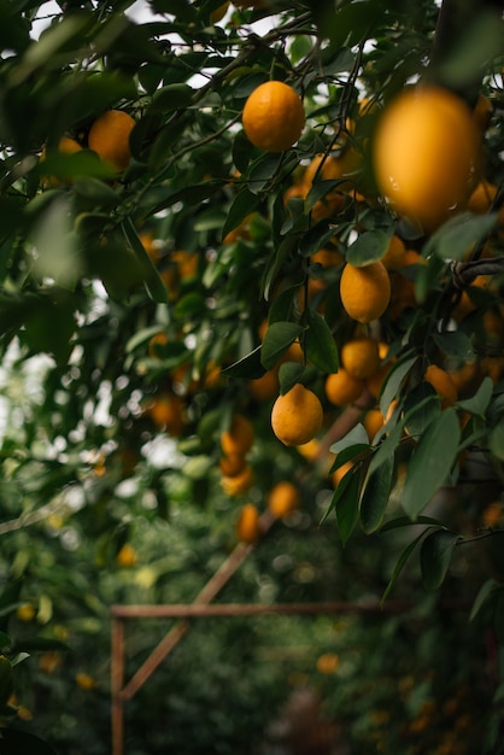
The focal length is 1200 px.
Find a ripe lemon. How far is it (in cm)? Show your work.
Location: (426, 153)
Endpoints: (425, 229), (428, 87)
Size in the image = √((428 - 425)² + (229 - 87)²) = 142 px
Actual size ≈ 9.2 cm
Depth = focal length × actual size / size in the image = 1200 × 9.2 / 142 = 77.7 cm
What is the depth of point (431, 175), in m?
0.76
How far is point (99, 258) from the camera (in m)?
0.66
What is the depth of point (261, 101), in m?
1.04
